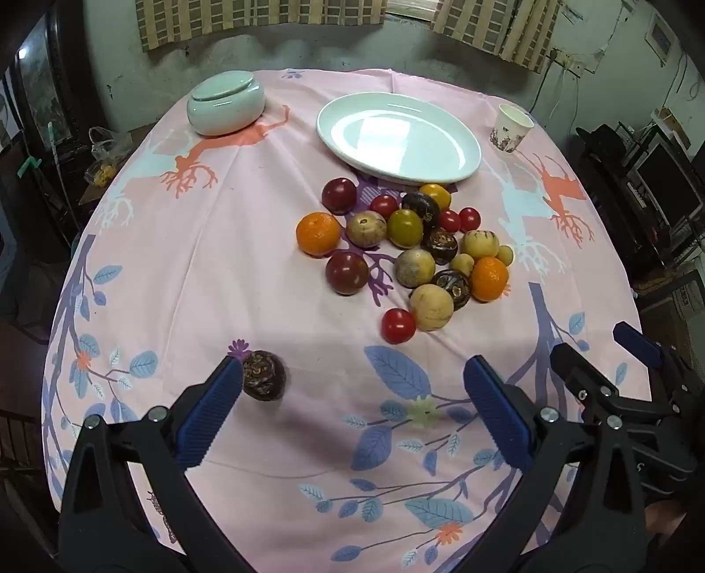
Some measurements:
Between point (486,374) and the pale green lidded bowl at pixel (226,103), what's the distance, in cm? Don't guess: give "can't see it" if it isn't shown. 45.2 centimetres.
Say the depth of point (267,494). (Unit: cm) 16.8 centimetres.
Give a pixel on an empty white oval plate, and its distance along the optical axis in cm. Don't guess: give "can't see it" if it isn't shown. (398,136), 38.7 centimetres
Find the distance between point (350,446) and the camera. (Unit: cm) 19.7 centimetres.
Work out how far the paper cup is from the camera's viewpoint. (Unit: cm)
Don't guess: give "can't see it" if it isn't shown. 35.3 centimetres.
